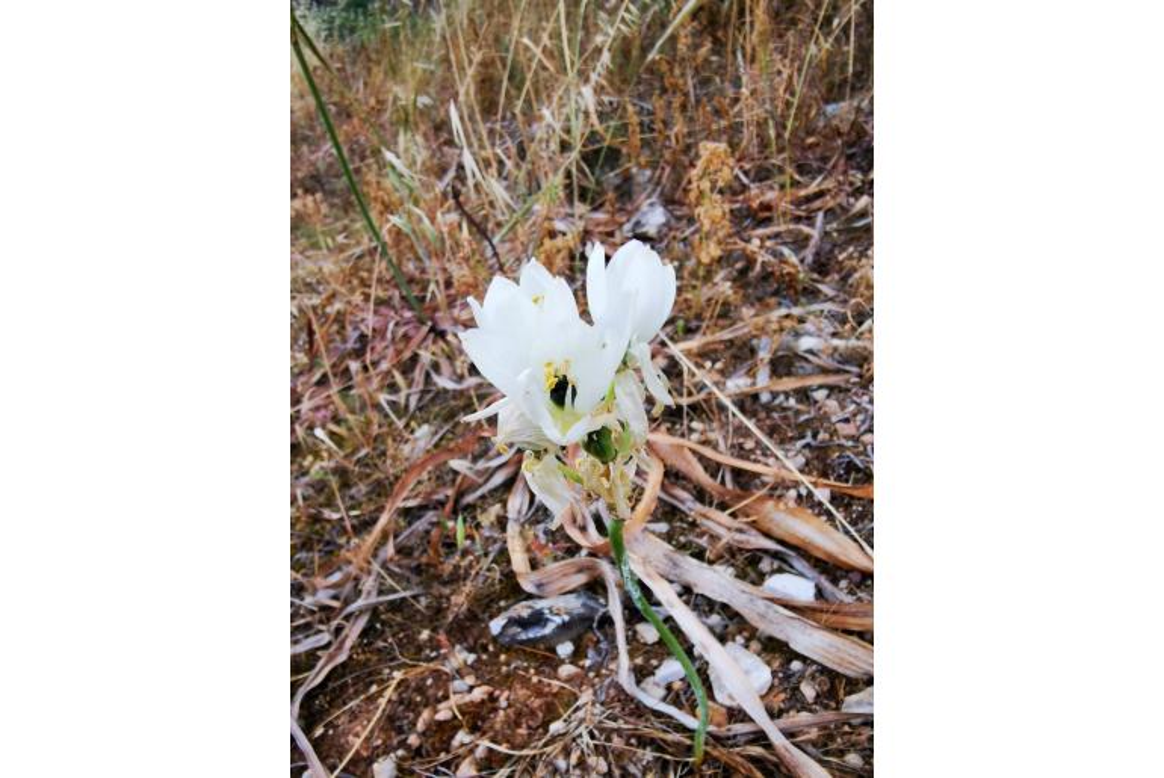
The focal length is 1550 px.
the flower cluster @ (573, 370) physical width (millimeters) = 62
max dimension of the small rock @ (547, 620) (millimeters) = 41
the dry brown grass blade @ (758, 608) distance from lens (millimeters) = 523
